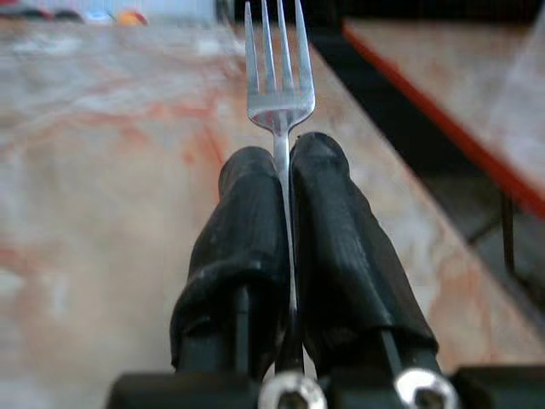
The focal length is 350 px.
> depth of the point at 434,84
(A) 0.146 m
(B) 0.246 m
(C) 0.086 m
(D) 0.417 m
(D)
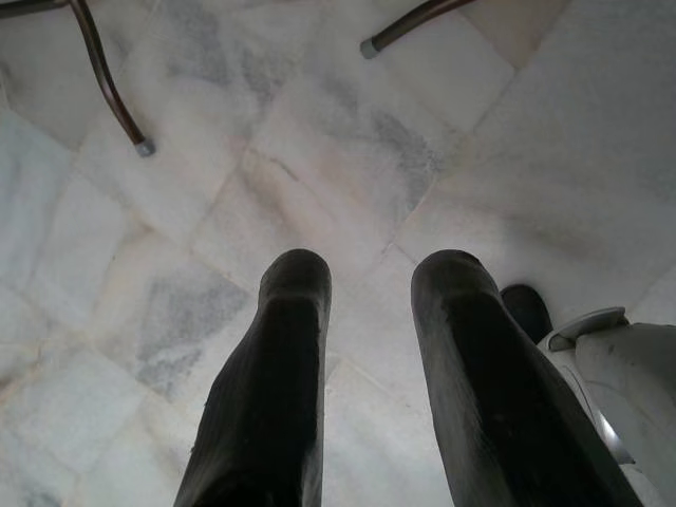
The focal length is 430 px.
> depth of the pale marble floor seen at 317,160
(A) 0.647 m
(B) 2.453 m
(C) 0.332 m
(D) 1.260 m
(A)
